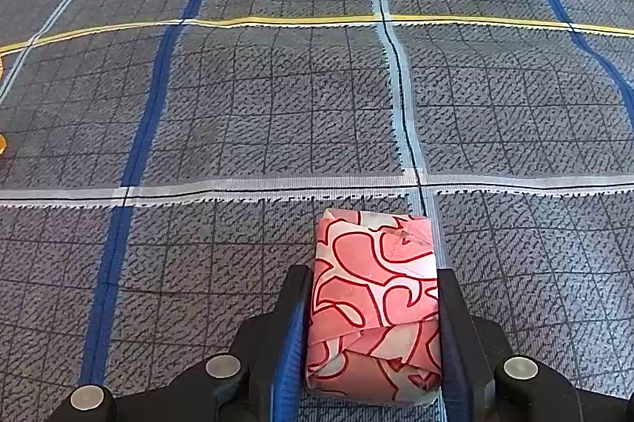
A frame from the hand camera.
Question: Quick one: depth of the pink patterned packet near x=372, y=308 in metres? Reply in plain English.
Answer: In this image, the depth of the pink patterned packet near x=372, y=308 is roughly 0.100 metres.

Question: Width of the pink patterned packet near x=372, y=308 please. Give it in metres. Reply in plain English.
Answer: The width of the pink patterned packet near x=372, y=308 is 0.029 metres.

